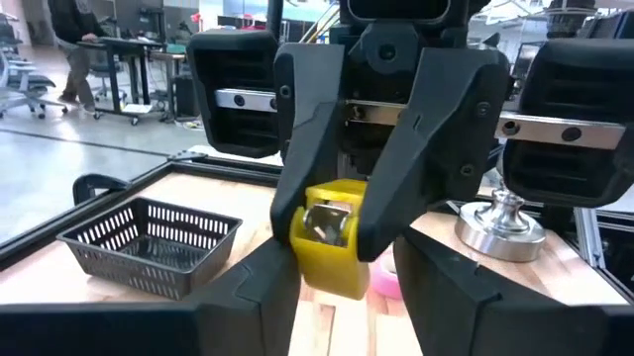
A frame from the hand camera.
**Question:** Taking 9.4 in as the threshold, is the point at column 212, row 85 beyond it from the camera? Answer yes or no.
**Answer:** no

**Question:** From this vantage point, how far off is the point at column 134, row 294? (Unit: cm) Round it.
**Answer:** approximately 33 cm

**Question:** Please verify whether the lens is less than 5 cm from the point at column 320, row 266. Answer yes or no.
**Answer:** no

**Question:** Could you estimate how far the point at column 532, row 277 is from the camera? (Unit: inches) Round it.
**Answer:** approximately 17 in

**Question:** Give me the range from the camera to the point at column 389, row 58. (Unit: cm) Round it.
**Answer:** approximately 14 cm

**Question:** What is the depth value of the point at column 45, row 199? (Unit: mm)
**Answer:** approximately 2191 mm

